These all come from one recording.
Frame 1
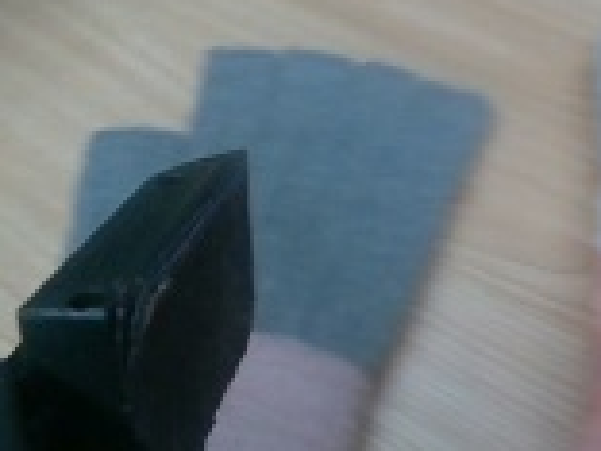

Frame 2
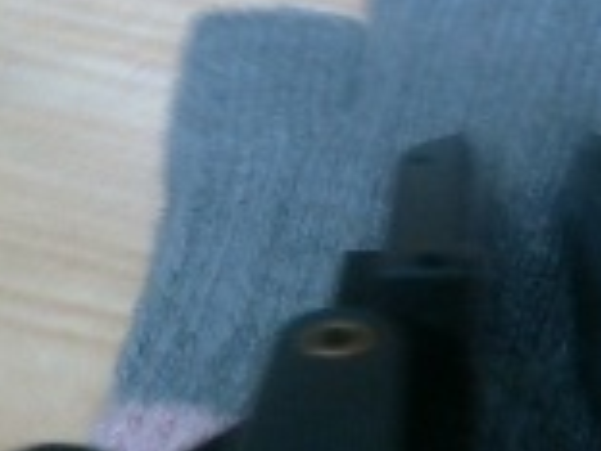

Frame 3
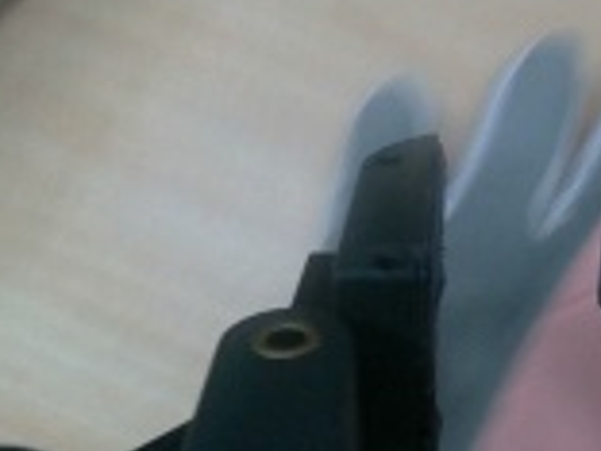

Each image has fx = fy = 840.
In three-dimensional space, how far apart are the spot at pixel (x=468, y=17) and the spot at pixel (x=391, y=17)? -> approx 2.4 centimeters
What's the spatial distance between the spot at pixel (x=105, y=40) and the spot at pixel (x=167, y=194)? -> About 6.6 centimeters.
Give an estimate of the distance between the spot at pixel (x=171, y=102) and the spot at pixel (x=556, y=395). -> approx 14.1 centimeters
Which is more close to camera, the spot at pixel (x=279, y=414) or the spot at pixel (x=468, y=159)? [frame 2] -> The spot at pixel (x=279, y=414) is the nearer one.
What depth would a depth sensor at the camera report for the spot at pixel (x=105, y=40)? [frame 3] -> Maybe 27.6 centimeters.
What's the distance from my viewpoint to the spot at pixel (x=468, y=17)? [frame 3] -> Approximately 25.0 centimeters.
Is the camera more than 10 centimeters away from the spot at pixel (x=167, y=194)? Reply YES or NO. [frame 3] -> YES.
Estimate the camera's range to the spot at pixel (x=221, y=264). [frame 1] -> 8.9 centimeters or so.
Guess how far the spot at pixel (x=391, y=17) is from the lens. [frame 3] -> It's 25.6 centimeters away.
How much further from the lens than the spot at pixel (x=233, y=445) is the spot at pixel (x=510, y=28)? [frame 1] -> Just about 8.5 centimeters.
